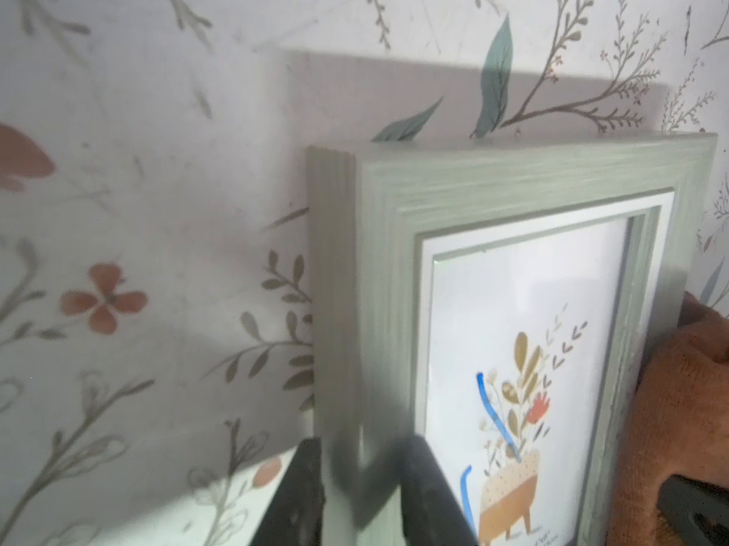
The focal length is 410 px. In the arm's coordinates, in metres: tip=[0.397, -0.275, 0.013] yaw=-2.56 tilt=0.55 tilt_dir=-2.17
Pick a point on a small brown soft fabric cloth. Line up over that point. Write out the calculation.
Small brown soft fabric cloth: at (704, 396)
Going straight down, the gripper lands at: (372, 457)
Offset right in the picture ≈ 0.128 m
Offset up in the picture ≈ -0.021 m, after correcting for the viewing angle (in raw pixels, the point is above the landing spot)
Picture right, in the arm's axes = (cos(yaw), sin(yaw)) = (cos(-2.56), sin(-2.56)) = (-0.836, -0.549)
Picture up, in the arm's axes = (-sin(yaw), cos(yaw)) = (0.549, -0.836)
Move = offset right * picture right + offset up * picture up = 0.128 * (-0.836, -0.549) + (-0.021) * (0.549, -0.836) = (-0.119, -0.053) m
Goal = tip + move = (0.397, -0.275) + (-0.119, -0.053) = (0.278, -0.328) m
Length of the move = sqrt((-0.119)^2 + (-0.053)^2) = 0.130 m
Lined up to begin with (within 0.02 m)? 0.130 >= 0.02, so no
